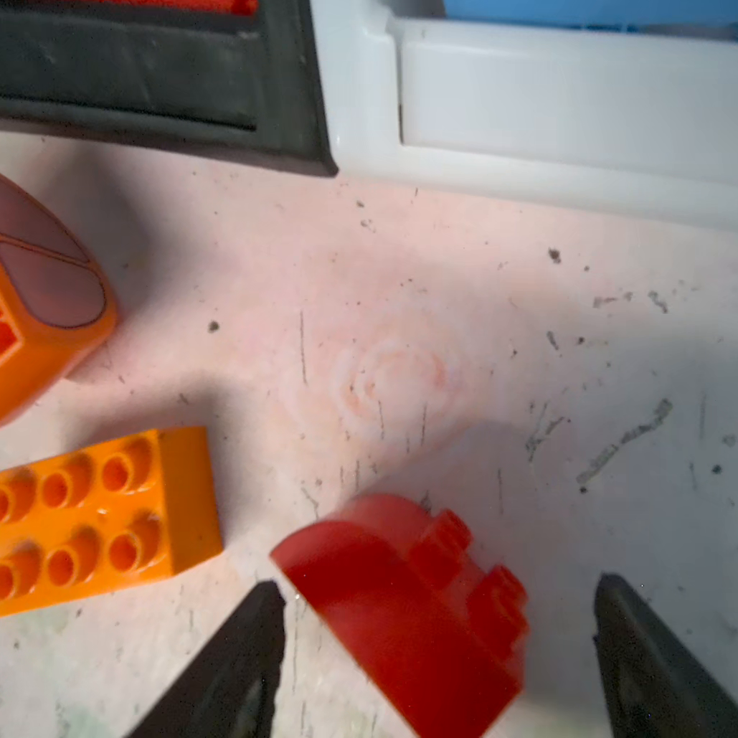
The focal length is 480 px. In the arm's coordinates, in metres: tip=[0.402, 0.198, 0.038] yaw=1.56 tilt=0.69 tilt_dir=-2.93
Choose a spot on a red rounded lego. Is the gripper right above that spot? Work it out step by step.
Red rounded lego: at (403, 592)
Where the gripper would land: (428, 599)
Offset right in the picture ≈ -0.003 m
Offset up in the picture ≈ 0.003 m
Picture right, in the arm's axes = (cos(yaw), sin(yaw)) = (cos(1.56), sin(1.56)) = (0.011, 1.000)
Picture up, in the arm's axes = (-sin(yaw), cos(yaw)) = (-1.000, 0.011)
Move = offset right × picture right + offset up × picture up = -0.003 × (0.011, 1.000) + 0.003 × (-1.000, 0.011) = (-0.003, -0.003) m
Goal = tip + move = (0.402, 0.198) + (-0.003, -0.003) = (0.399, 0.195) m
Distance to move = √((-0.003)² + (-0.003)²) = 0.004 m
Lined up (within 0.02 m)? 0.004 < 0.02, so yes
